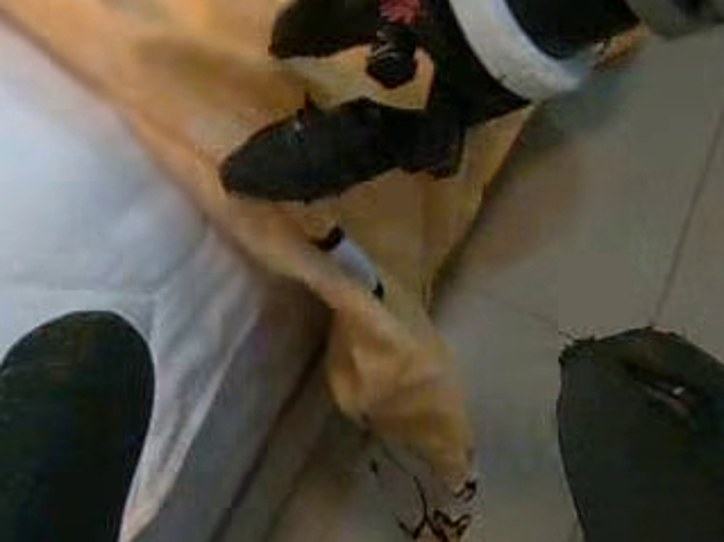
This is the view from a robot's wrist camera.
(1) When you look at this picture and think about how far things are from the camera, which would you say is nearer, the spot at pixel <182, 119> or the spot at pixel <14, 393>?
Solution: the spot at pixel <14, 393>
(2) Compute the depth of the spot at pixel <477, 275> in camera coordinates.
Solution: 0.971 m
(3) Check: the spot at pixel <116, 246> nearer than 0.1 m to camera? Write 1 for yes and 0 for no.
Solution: 0
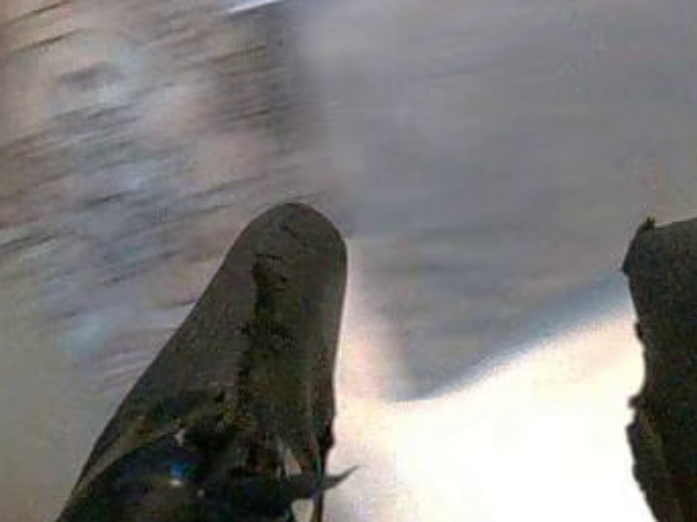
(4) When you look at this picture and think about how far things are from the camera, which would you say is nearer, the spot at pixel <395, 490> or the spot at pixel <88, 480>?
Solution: the spot at pixel <88, 480>
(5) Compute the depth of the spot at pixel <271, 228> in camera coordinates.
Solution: 0.094 m
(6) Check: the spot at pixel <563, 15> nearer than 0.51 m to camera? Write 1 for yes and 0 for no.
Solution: 1
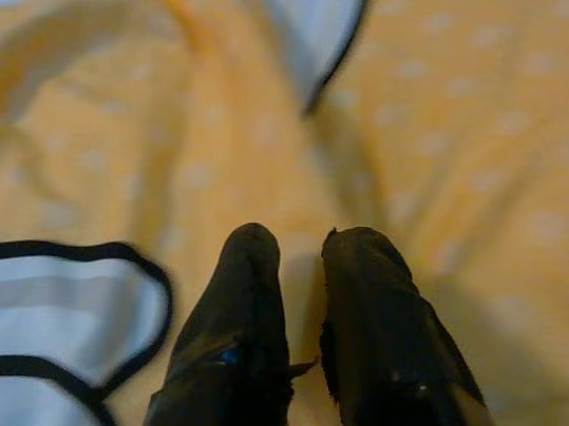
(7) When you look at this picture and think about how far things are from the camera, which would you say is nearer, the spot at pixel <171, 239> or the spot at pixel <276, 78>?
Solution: the spot at pixel <171, 239>
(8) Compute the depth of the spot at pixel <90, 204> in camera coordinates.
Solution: 0.151 m
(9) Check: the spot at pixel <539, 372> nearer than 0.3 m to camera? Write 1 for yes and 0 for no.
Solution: 1
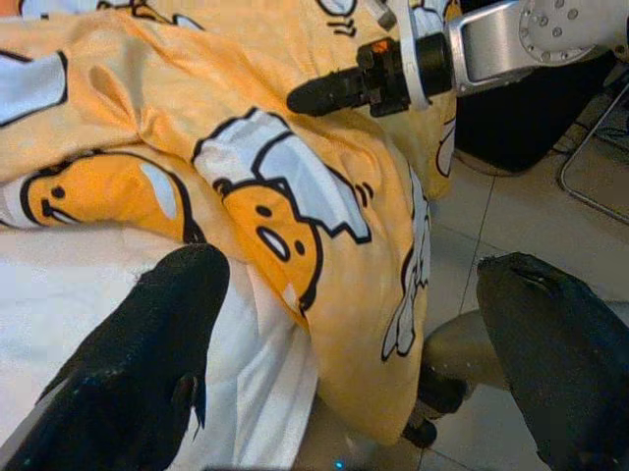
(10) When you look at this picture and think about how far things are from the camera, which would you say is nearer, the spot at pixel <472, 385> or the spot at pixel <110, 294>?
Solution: the spot at pixel <110, 294>
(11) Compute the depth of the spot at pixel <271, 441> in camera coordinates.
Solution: 0.322 m
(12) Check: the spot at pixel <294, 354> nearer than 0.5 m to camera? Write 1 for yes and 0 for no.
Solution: 1
